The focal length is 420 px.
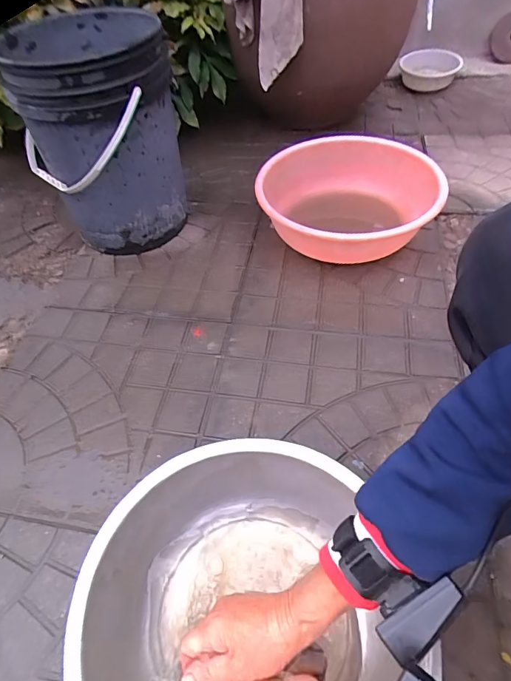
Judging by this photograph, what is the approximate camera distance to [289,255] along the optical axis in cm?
89.1

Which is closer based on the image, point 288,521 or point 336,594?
point 336,594

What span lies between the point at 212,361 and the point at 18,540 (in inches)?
15.10

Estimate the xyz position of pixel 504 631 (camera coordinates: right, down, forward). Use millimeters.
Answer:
(280, 328, 462)

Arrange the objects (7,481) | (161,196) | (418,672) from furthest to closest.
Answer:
(161,196), (7,481), (418,672)

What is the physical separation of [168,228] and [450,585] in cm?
83.1

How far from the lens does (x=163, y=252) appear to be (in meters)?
0.921

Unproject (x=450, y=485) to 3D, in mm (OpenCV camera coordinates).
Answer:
(134, 100, 287)

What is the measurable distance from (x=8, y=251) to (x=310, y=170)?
72.5 cm

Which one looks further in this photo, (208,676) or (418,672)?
(208,676)

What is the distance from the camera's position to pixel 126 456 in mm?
619

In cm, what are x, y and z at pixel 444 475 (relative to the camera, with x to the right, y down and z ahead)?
(13.3, 9.5, 29.2)

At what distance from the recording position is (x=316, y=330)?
2.503 ft

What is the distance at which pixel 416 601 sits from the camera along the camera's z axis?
30.5 cm

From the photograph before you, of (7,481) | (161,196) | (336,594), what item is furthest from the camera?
(161,196)

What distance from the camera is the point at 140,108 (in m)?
0.733

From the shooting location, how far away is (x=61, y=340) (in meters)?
0.782

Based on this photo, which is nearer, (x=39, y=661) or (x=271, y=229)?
(x=39, y=661)

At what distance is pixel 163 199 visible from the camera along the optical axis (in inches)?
34.83

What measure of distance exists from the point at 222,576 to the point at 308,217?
0.821 meters

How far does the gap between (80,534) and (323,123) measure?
50.17 inches

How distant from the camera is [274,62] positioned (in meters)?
1.005

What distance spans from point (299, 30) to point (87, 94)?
549 millimetres
